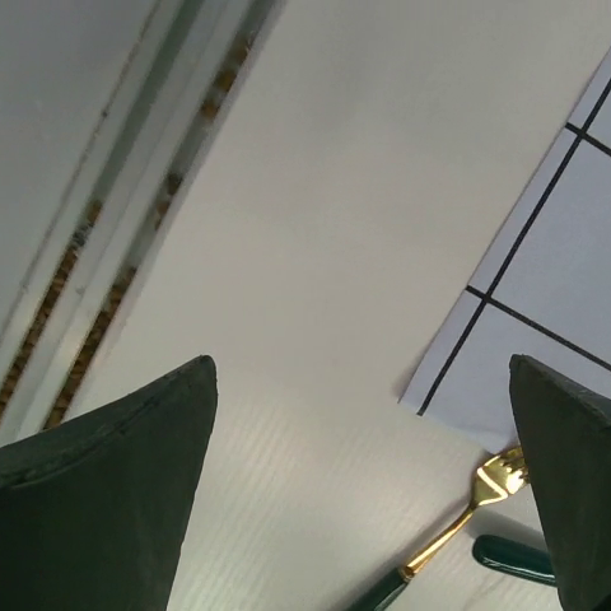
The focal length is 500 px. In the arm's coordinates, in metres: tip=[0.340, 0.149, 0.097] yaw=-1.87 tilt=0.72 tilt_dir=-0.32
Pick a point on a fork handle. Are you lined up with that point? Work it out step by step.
Fork handle: pixel (383, 592)
Going straight down, the gripper lands at: (361, 319)
Offset right in the picture ≈ 0.009 m
Offset up in the picture ≈ -0.143 m
Picture right, in the arm's axes = (cos(yaw), sin(yaw)) = (cos(-1.87), sin(-1.87)) = (-0.295, -0.956)
Picture up, in the arm's axes = (-sin(yaw), cos(yaw)) = (0.956, -0.295)
Move = offset right × picture right + offset up × picture up = 0.009 × (-0.295, -0.956) + (-0.143) × (0.956, -0.295) = (-0.139, 0.034) m
Goal = tip + move = (0.340, 0.149) + (-0.139, 0.034) = (0.201, 0.183) m
Distance to move = √((-0.139)² + 0.034²) = 0.143 m
Lined up (within 0.02 m)? 0.143 ≥ 0.02, so no
